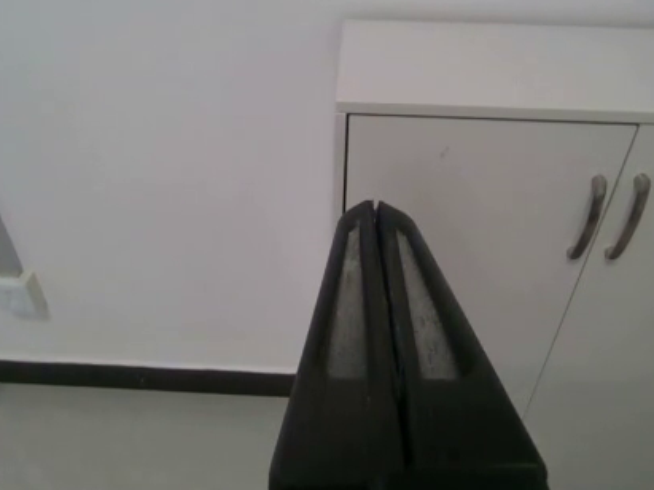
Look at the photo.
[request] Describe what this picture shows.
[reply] A black two-fingered gripper with grey inset pads points toward a white wall and a white cabinet with two curved metal handles.
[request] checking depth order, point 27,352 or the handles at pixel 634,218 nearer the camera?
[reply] the handles at pixel 634,218
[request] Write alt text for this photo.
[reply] Black gripper in front of a white cabinet and a plain white wall.
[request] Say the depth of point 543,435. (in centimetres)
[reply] 62.5 cm
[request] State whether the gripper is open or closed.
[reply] The gripper is closed, with its fingertips together.
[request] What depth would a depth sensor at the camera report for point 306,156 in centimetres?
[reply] 68.8 cm
